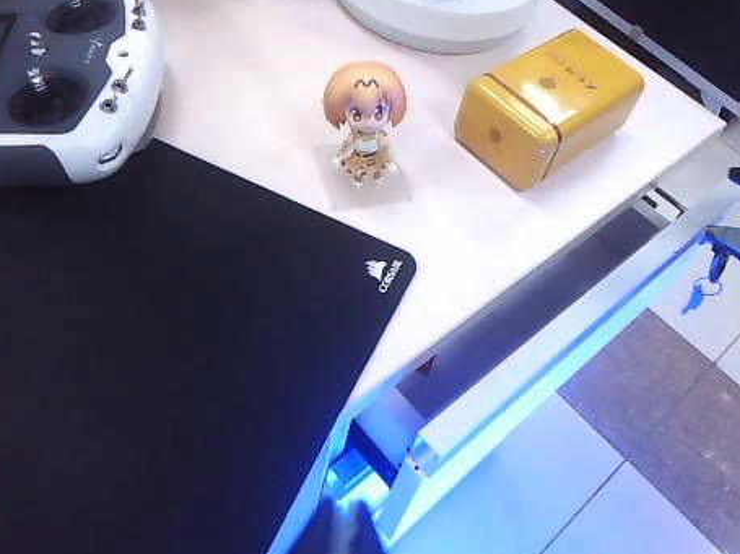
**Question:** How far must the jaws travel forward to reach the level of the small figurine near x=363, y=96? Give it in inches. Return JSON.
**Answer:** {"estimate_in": 15.3}

